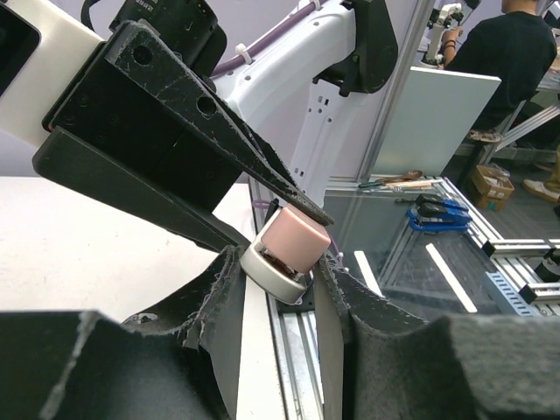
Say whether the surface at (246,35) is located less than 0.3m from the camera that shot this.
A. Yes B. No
B.
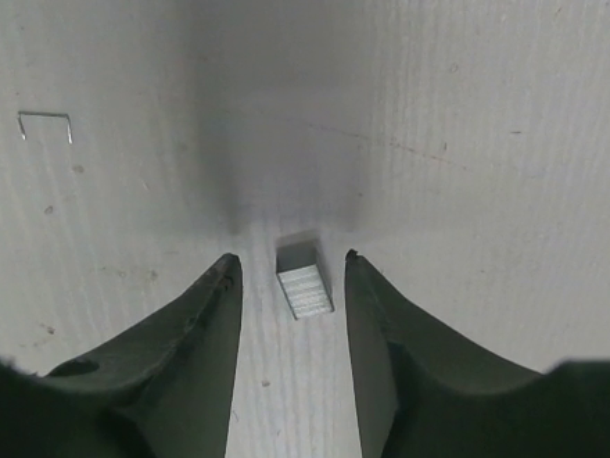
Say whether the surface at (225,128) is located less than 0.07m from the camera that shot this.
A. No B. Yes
A.
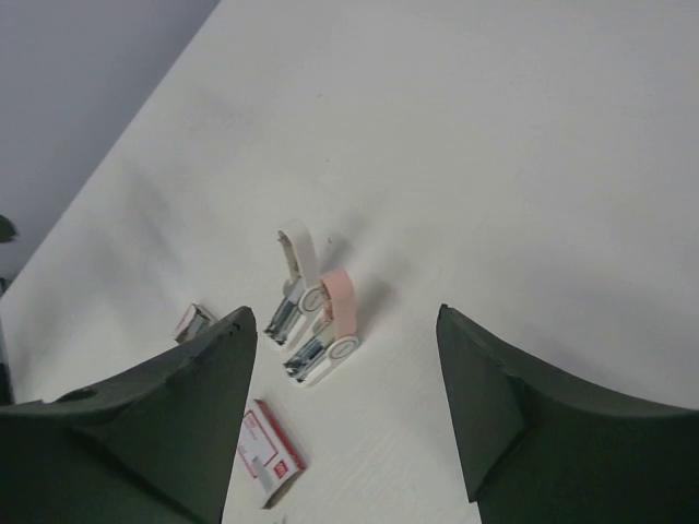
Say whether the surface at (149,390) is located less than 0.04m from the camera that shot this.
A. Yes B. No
B.
